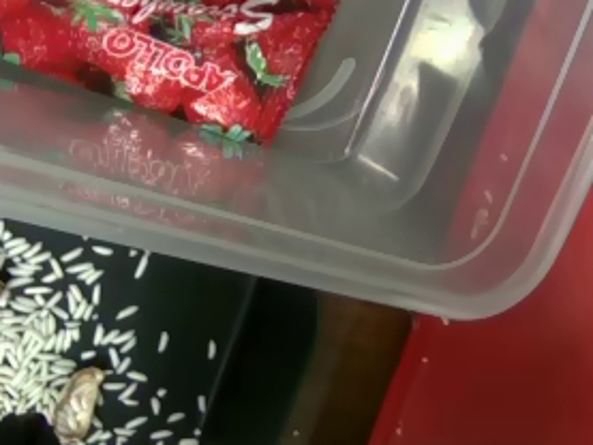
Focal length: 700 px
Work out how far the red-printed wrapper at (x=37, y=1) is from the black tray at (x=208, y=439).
~14.5 cm
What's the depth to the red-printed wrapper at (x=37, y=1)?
~18.0 cm
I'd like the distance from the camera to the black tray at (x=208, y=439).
~24.1 cm
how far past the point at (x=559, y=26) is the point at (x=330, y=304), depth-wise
~3.2 cm
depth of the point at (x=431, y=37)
~21.6 cm
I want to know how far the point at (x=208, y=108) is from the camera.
~20.0 cm
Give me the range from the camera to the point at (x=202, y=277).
~22.5 cm
